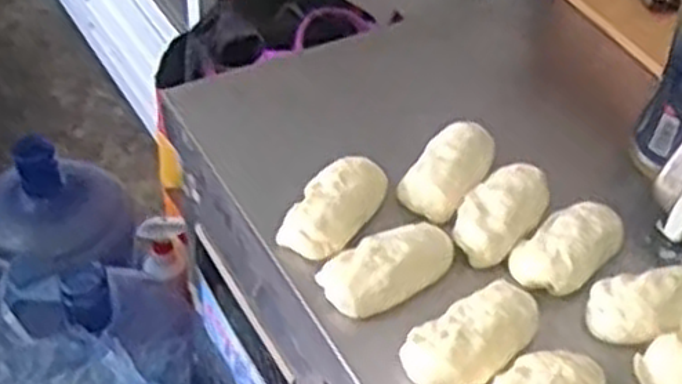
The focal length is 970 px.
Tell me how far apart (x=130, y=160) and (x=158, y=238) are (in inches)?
18.66

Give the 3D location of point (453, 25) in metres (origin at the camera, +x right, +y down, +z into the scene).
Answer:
(0.113, -0.168, 0.983)

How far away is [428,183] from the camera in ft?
2.53

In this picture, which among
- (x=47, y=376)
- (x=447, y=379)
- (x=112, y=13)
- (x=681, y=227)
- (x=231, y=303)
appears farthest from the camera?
(x=112, y=13)

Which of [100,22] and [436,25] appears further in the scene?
[100,22]

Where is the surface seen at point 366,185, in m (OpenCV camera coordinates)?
(0.020, -0.005, 0.765)

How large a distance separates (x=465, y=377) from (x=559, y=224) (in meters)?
0.16

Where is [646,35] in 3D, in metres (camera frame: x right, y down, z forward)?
(0.271, -0.139, 0.866)

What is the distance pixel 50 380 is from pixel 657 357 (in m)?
0.71

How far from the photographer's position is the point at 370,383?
69.3cm

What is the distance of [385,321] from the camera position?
0.70m

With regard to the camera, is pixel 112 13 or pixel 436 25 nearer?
pixel 436 25

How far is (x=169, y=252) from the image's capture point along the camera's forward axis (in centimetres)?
151.6

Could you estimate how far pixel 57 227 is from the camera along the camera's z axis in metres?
1.33

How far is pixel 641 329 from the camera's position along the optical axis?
0.68m

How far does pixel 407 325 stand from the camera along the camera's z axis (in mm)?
694

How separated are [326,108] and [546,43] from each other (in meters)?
0.24

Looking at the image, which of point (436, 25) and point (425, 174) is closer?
point (425, 174)

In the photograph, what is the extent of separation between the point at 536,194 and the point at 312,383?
238 mm

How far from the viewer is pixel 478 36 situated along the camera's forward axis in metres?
0.98

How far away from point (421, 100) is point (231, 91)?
186mm

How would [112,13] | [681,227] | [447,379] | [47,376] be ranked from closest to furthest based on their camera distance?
[447,379] < [681,227] < [47,376] < [112,13]

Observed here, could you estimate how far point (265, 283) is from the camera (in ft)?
2.70
